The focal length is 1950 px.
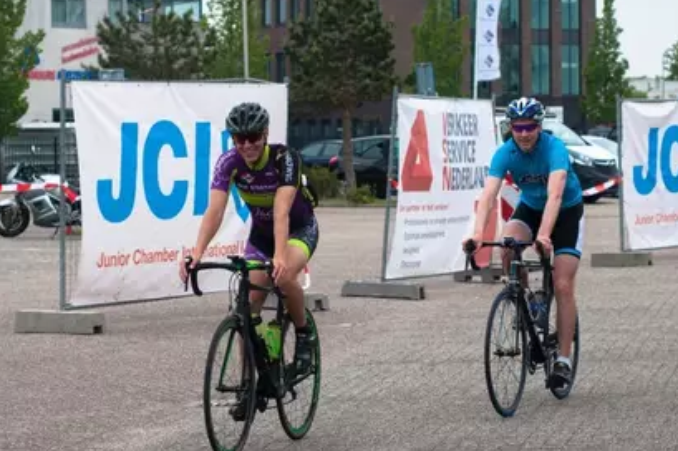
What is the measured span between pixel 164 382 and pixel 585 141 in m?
35.0

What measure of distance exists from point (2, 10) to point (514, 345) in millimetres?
55697

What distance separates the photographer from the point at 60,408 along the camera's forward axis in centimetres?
1149

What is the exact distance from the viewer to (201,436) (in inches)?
406

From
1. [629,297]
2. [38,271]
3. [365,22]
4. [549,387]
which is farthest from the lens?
[365,22]

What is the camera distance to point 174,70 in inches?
2935

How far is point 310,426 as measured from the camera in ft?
34.6

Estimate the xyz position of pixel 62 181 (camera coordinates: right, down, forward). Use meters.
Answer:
(-2.21, -0.35, 15.55)

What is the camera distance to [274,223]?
10.1 m

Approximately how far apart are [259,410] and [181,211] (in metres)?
6.86

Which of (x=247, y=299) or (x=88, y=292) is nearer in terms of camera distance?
(x=247, y=299)

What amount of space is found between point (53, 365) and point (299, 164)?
4124mm

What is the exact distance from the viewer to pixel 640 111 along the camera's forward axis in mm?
23191

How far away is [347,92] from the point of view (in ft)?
238

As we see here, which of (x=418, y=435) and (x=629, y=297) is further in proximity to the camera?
(x=629, y=297)

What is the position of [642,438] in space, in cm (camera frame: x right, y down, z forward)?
(156, 110, 1005)

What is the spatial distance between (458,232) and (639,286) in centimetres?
198

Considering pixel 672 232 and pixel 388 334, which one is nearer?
pixel 388 334

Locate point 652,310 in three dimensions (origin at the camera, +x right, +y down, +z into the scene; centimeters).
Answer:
(279, 76, 1744)

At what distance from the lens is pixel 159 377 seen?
13.0m

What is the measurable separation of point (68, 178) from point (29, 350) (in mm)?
24645

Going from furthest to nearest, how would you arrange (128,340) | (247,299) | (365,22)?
(365,22), (128,340), (247,299)

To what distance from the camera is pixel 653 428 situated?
410 inches
